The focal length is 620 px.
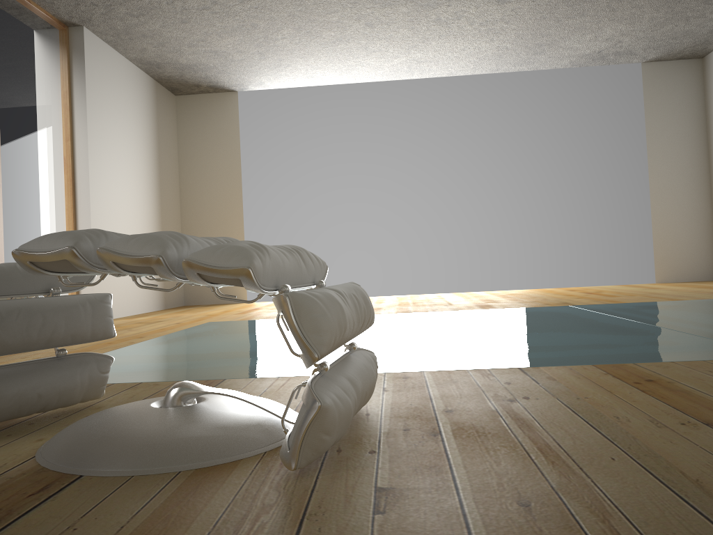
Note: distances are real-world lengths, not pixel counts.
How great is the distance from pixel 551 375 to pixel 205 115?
619cm

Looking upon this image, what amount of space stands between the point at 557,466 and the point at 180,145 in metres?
6.81

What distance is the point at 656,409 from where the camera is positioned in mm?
1324

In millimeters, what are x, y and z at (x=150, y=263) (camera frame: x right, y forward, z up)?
(-350, 1050, -25)

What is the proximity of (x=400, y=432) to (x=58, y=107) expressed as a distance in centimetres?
469

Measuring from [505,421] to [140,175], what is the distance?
5.52 metres

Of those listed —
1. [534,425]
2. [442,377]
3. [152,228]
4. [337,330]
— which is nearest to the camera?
[337,330]

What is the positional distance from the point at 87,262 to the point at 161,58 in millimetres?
5376

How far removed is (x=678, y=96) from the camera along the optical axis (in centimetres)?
681

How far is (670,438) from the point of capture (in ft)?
3.64

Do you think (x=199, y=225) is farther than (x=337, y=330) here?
Yes

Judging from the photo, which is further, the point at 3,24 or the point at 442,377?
the point at 3,24

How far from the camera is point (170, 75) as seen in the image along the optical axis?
6.48 metres

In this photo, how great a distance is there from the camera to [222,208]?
23.4 feet

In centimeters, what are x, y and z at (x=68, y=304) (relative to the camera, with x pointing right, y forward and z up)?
(-72, 155, -14)

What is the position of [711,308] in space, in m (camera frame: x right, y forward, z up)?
(2.04, 3.55, -0.34)

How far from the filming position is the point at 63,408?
1.65 m

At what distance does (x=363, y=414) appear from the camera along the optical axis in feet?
4.64

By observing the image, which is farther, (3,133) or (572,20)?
(572,20)

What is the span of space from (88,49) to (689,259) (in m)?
6.36

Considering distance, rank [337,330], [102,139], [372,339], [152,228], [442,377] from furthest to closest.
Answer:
[152,228] > [102,139] > [372,339] > [442,377] > [337,330]

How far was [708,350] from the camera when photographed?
6.79ft

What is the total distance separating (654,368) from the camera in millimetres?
1797
